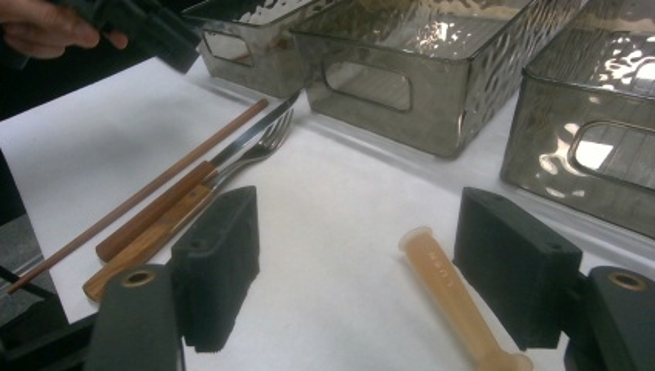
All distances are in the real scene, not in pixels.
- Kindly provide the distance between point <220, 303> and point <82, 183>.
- ~30.9 cm
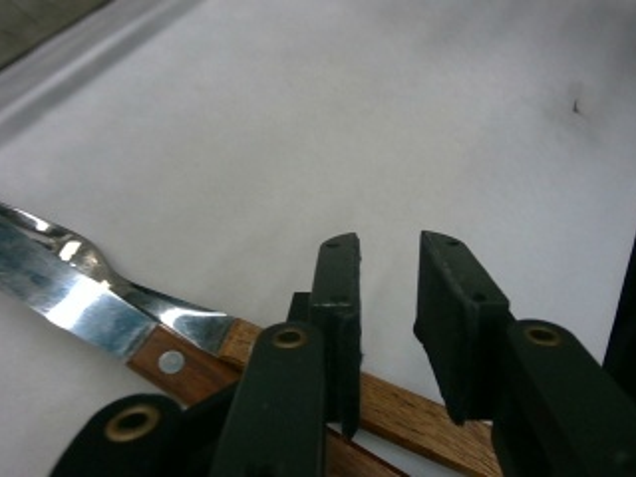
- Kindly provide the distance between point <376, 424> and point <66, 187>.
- ~12.7 cm
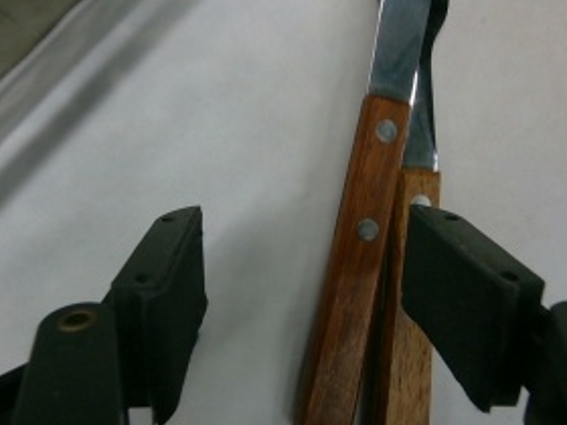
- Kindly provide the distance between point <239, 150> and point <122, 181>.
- ~3.6 cm
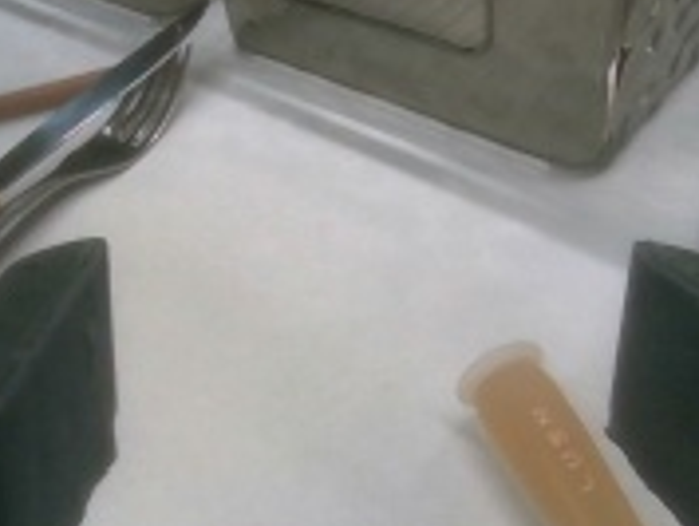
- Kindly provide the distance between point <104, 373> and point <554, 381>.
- ~13.7 cm
